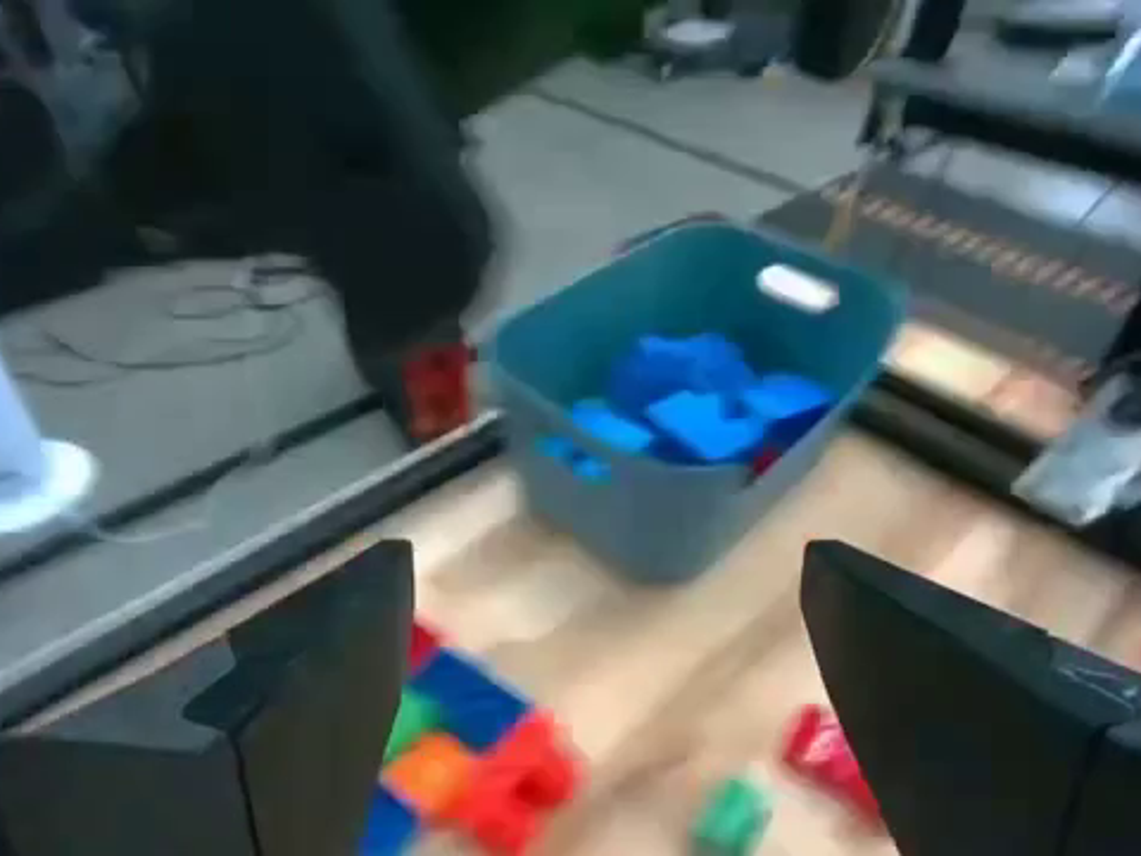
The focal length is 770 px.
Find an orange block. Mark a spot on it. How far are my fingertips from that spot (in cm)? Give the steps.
Where the fingertips would meet: at (613, 569), depth ~ 11.0 cm
Orange block: at (426, 776), depth ~ 37.1 cm
Forward = object depth - fingertip depth = 37.1 - 11.0 = 26.1 cm
Right of the fingertips ~ -6.6 cm
Down from the fingertips ~ 14.6 cm
Distance = sqrt(forward**2 + right**2 + down**2) = sqrt(26.1**2 + (-6.6)**2 + 14.6**2) = 30.6 cm
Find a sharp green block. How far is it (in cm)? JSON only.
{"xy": [733, 821], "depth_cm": 34.8}
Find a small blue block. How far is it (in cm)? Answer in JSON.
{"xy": [388, 821], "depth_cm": 35.6}
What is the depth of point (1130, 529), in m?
0.490
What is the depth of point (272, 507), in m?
1.700
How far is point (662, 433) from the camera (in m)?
0.504
